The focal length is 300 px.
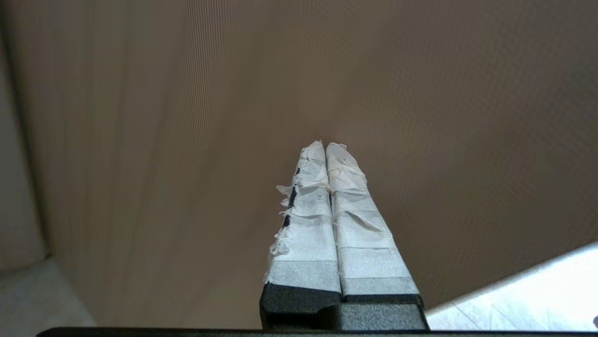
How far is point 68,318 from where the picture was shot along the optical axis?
661mm

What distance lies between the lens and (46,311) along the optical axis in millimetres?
651
